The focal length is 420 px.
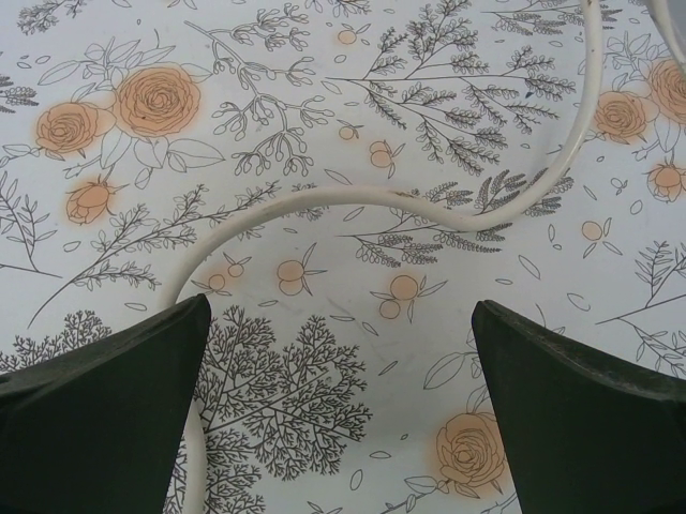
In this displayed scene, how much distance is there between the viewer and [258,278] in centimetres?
17.5

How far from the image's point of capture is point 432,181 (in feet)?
0.626

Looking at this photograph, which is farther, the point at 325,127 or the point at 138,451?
the point at 325,127

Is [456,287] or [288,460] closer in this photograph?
[288,460]

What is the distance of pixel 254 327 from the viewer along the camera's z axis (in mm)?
169

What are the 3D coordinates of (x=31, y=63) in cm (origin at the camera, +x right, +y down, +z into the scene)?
(-14.9, -9.1, 19.8)

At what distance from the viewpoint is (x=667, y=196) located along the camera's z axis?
0.637 ft

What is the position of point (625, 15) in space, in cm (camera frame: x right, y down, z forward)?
(15.0, -12.9, 22.4)

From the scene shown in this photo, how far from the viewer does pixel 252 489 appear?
0.152m

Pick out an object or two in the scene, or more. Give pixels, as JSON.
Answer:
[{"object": "white cord", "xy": [355, 196]}]

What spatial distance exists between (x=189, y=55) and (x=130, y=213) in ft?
0.278

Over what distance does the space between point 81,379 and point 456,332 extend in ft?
0.437

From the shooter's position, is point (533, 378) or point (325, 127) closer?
point (533, 378)

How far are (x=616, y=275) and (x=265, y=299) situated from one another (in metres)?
0.152

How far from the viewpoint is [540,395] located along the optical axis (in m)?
0.098

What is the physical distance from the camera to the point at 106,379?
0.087 meters

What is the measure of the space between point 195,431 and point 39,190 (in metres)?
0.124

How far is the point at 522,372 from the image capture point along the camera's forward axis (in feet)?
0.354
